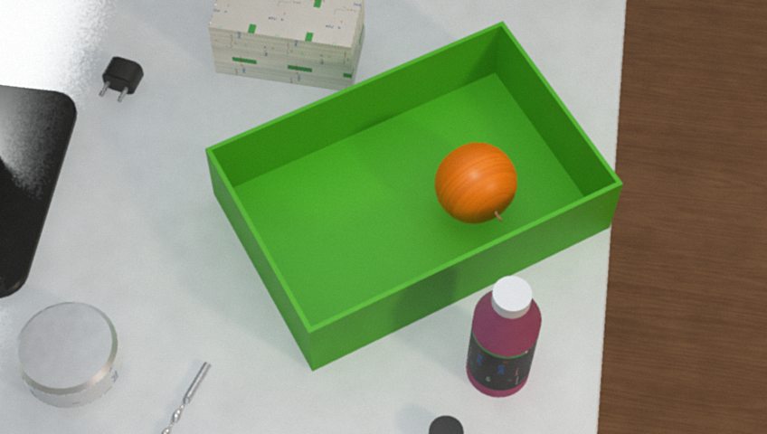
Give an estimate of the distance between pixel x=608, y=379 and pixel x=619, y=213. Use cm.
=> 27.7 cm.
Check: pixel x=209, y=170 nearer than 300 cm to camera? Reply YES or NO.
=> YES.
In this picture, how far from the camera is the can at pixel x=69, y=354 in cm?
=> 110.9 cm.
